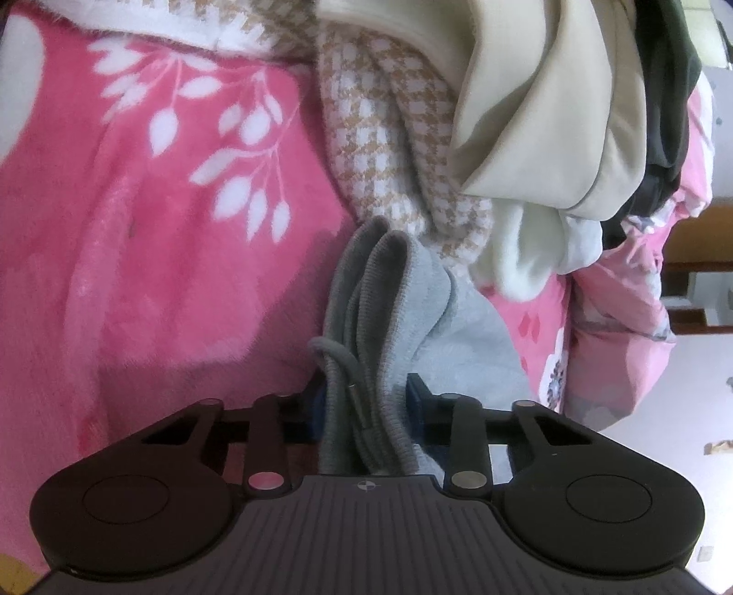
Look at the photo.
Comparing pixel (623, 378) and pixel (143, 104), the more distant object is pixel (623, 378).
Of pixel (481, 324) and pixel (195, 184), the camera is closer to pixel (195, 184).
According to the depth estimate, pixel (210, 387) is 0.12 metres from the camera.
